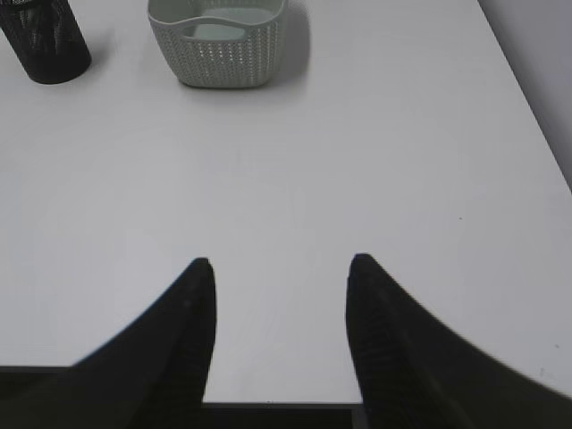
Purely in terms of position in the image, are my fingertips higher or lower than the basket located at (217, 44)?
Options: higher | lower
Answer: lower
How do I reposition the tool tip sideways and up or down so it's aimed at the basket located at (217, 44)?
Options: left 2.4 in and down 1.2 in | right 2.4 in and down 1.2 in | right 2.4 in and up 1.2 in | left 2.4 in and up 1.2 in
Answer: left 2.4 in and up 1.2 in
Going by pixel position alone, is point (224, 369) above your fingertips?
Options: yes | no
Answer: no
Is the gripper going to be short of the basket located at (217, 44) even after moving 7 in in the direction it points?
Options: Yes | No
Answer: Yes
